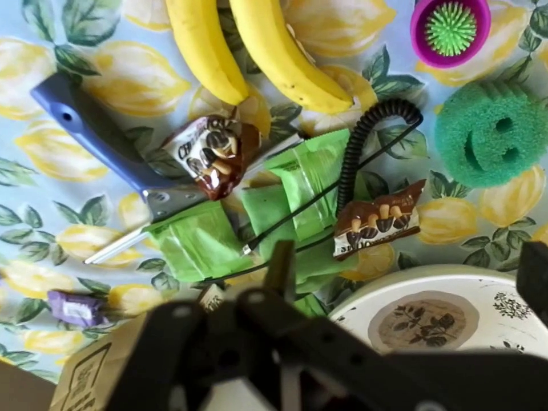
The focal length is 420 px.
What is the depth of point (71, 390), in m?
0.523
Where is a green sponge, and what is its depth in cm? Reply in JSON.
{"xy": [495, 120], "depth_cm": 35.7}
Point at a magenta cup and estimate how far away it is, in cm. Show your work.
Location: (436, 60)
Opposite edges: (411, 34), (488, 34)
Size in pixels = 488 − 411 = 77 px
True size ≈ 5.8 cm
Distance from the camera = focal length × true size / size in pixels = 420 × 5.8 / 77 = 31.6 cm
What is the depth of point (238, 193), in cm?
43.5
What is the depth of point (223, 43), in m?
0.326
